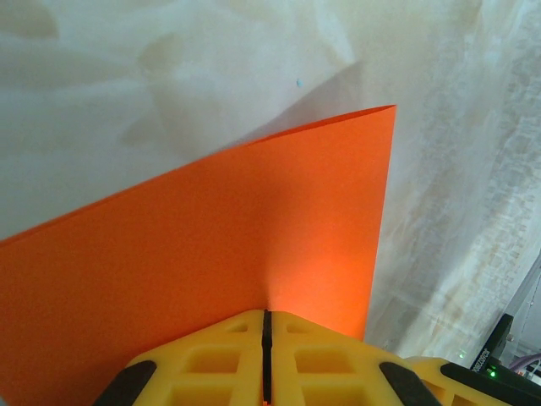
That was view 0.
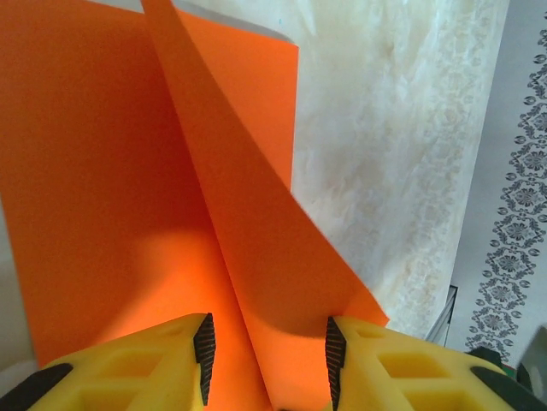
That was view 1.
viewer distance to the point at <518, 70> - 51.4 cm
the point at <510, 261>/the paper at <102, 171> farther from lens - the point at <510, 261>
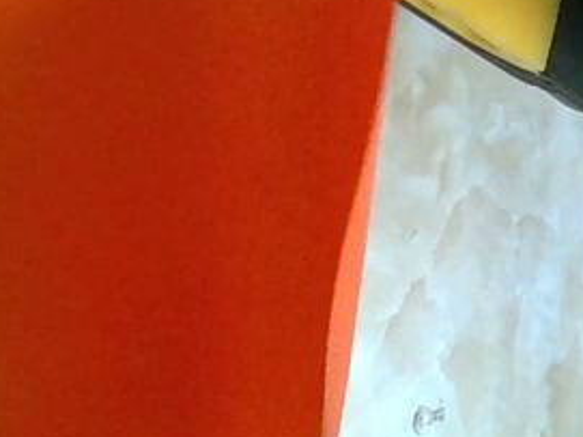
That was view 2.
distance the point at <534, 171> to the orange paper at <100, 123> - 15.1 cm
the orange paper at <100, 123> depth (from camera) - 10.8 cm
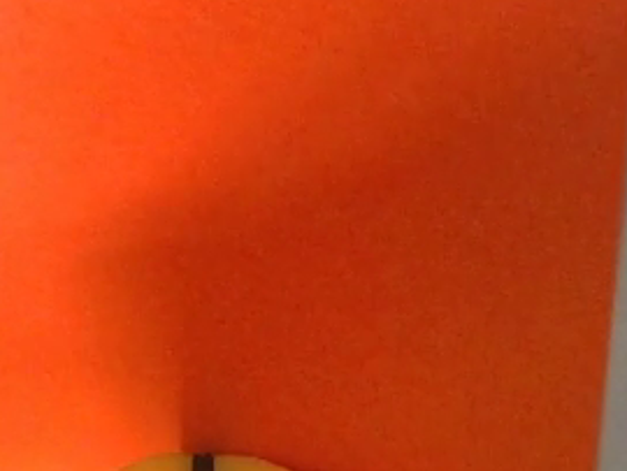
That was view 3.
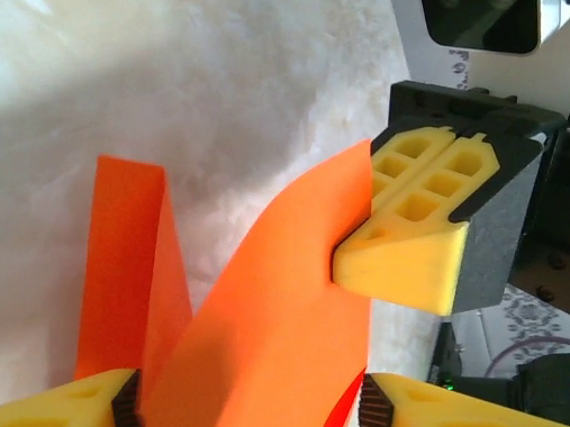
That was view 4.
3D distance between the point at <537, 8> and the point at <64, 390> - 15.8 cm
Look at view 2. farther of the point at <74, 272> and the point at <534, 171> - the point at <534, 171>
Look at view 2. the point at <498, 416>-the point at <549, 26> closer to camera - the point at <549, 26>
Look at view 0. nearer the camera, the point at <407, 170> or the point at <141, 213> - the point at <141, 213>
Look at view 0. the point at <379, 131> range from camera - 10.2 cm
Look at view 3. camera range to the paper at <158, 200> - 8.3 cm
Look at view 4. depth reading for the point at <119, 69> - 15.8 cm
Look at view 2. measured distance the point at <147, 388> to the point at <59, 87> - 4.1 cm
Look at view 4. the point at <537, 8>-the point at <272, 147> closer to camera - the point at <537, 8>
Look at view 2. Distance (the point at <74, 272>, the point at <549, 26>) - 8.3 cm
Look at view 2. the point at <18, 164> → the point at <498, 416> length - 15.3 cm
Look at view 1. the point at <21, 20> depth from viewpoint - 6.6 cm
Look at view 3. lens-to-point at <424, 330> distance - 8.1 cm
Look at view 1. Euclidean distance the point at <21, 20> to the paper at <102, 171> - 3.4 cm
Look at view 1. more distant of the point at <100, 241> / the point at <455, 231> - the point at <455, 231>
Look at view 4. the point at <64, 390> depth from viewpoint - 7.6 cm
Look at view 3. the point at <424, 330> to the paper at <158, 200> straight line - 2.6 cm
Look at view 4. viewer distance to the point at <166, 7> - 18.5 cm
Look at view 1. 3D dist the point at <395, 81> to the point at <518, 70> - 45.1 cm
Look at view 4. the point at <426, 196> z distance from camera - 14.0 cm
